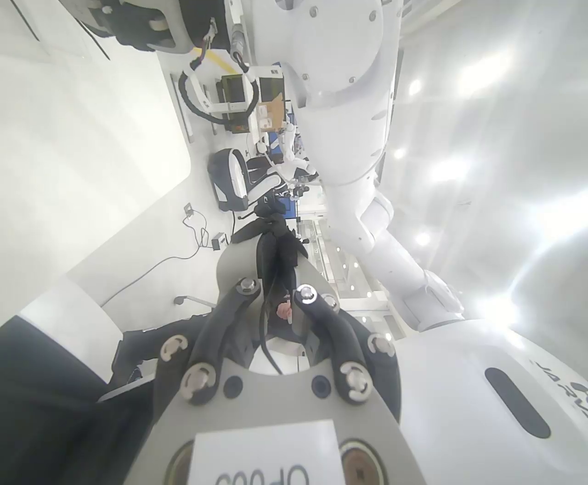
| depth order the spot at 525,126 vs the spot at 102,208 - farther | spot at 525,126 |
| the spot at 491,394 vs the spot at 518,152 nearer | spot at 491,394 |
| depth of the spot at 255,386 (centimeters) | 6 |
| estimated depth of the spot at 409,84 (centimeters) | 488 |
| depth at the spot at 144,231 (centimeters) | 126 |
